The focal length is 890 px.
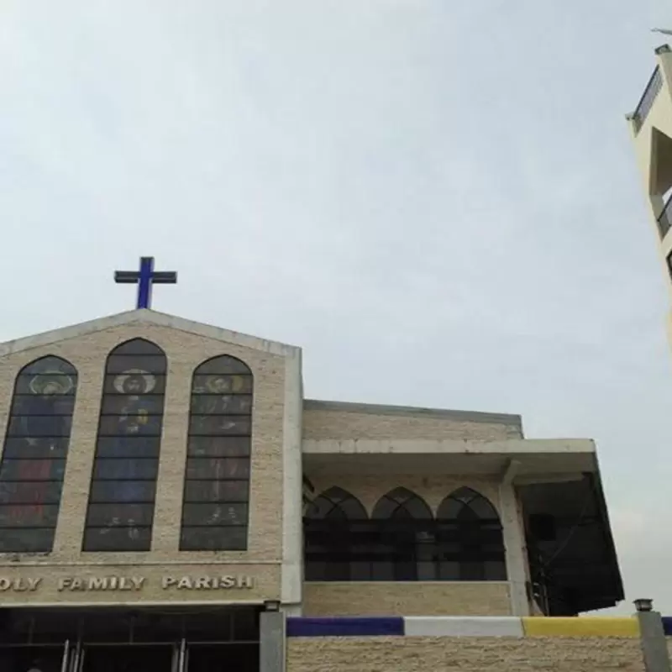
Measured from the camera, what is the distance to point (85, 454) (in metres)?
19.1

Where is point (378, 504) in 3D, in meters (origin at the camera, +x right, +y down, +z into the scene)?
(0.99, 3.92, 20.80)

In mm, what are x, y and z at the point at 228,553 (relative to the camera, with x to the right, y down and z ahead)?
(-2157, 4389, 17984)

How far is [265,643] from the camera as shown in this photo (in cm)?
1512

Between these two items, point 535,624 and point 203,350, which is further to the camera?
point 203,350

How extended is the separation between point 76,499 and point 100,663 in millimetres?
3311

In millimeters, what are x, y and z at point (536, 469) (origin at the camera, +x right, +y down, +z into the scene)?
(4704, 3146, 20969)

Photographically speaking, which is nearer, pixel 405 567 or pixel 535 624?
pixel 535 624

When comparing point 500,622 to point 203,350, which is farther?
point 203,350

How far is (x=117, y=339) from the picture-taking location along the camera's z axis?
20.7 m

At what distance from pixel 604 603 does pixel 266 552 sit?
61.4 feet

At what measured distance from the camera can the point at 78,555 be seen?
1786 centimetres

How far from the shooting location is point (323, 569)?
19828mm

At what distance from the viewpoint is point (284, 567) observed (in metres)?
17.8

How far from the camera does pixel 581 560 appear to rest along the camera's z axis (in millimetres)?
27781

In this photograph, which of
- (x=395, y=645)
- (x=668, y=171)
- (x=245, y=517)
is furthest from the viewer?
(x=668, y=171)

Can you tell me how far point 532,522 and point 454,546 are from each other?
4.86 meters

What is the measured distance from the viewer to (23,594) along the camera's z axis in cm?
1742

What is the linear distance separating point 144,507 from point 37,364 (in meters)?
4.41

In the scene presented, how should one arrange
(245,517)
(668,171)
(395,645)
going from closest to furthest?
1. (395,645)
2. (245,517)
3. (668,171)

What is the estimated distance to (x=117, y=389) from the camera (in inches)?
790

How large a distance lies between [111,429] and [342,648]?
7.46 meters

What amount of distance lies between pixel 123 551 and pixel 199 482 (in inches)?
82.1
